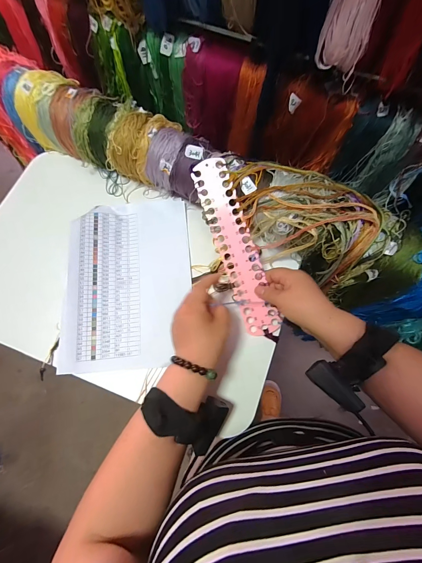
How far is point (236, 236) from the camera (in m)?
0.418
